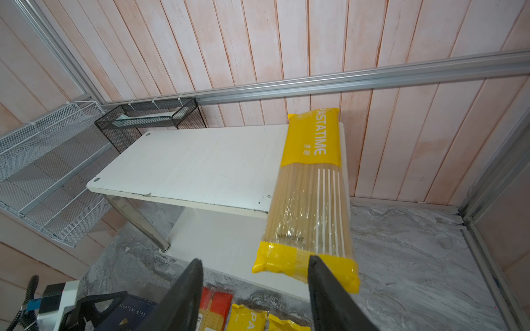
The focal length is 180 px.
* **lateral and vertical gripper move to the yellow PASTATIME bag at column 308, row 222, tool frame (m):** right 0.06 and down 0.05
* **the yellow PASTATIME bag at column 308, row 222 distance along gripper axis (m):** 0.08
